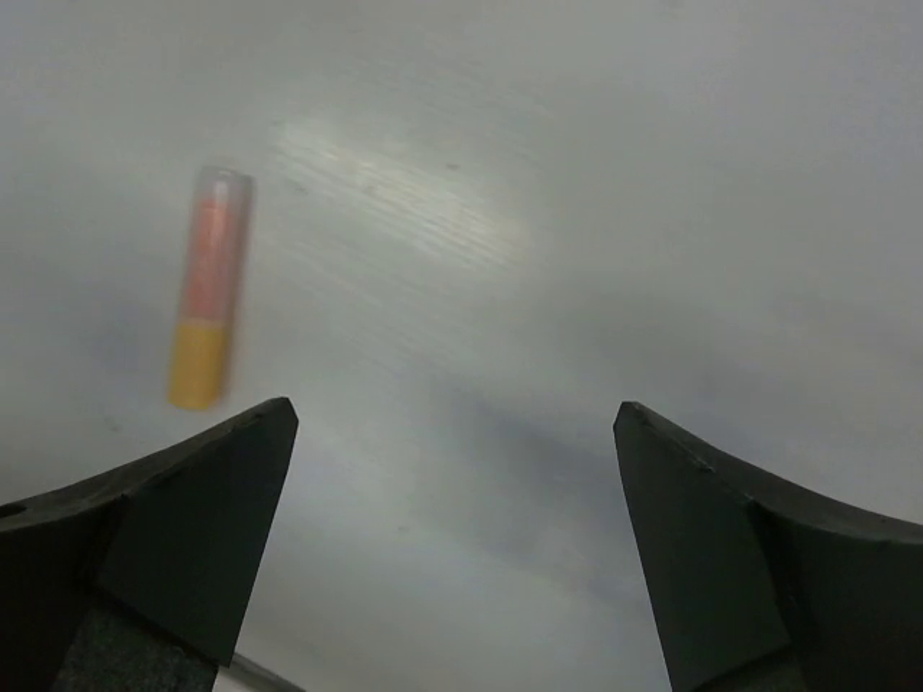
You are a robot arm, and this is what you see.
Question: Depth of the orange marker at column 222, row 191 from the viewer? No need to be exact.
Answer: roughly 27 cm

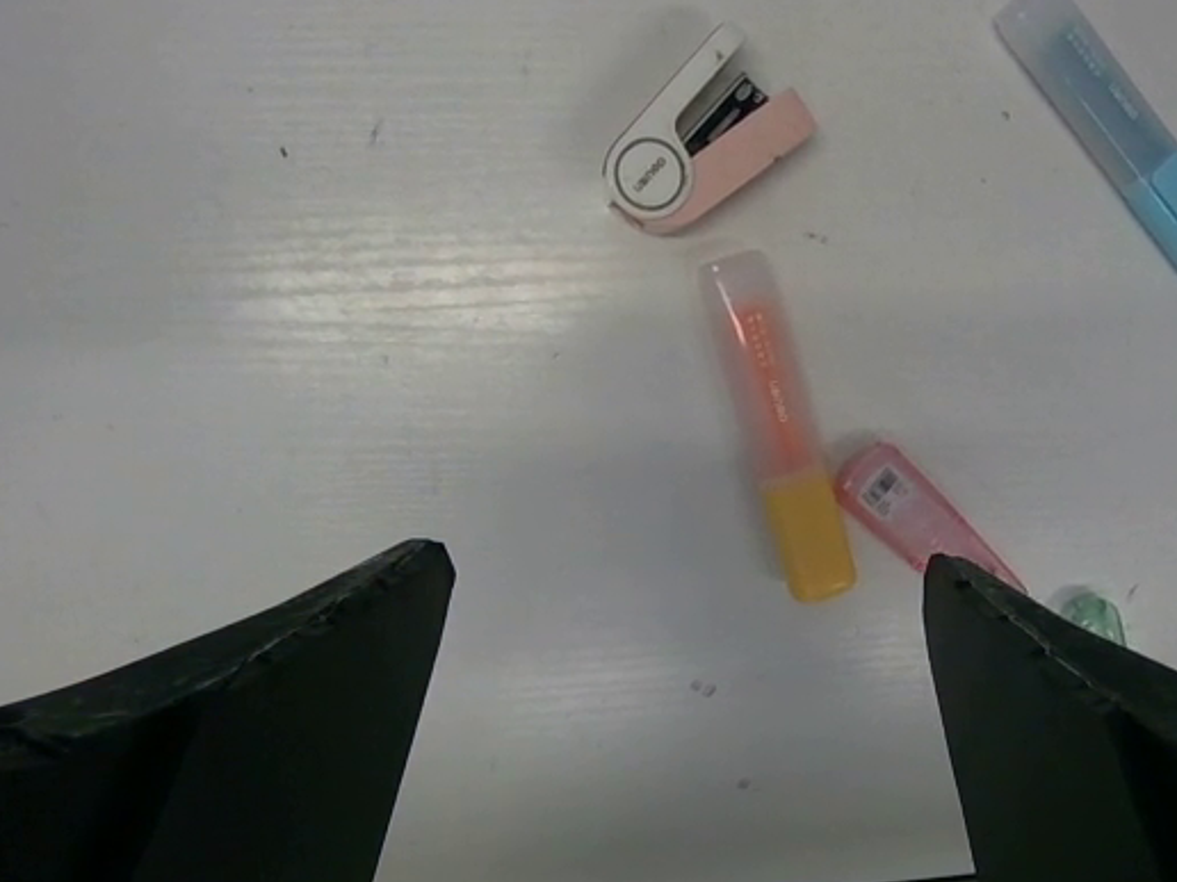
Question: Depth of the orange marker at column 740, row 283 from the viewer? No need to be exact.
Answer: roughly 29 cm

